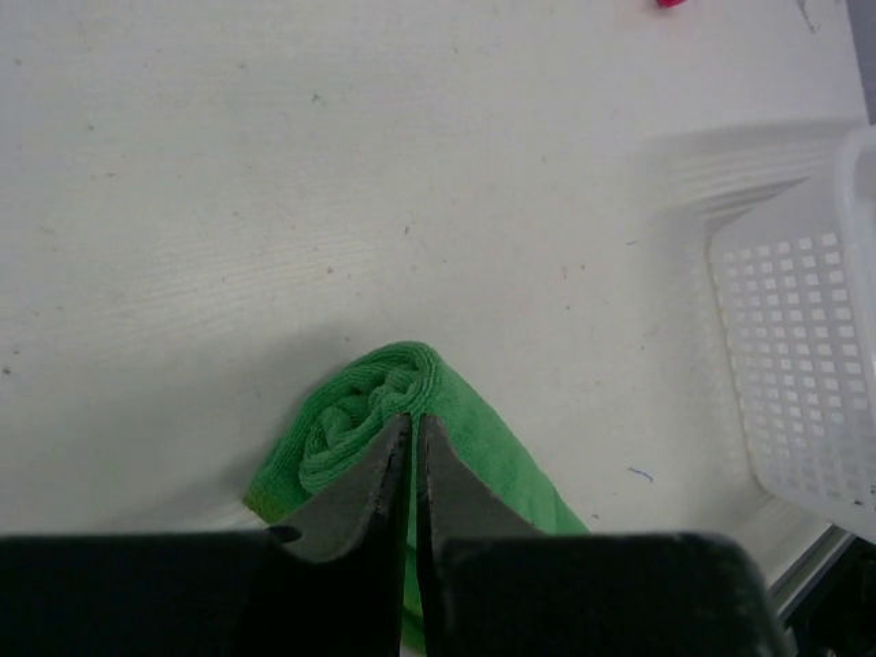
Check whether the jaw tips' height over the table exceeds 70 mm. Yep.
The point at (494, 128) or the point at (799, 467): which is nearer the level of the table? point at (494, 128)
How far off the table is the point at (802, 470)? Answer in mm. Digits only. 44
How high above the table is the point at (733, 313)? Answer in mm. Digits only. 16
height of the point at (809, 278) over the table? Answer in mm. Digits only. 74
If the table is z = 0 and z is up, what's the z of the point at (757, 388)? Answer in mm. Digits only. 23
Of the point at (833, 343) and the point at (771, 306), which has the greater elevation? point at (833, 343)
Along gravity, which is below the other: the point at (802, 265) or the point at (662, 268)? point at (662, 268)
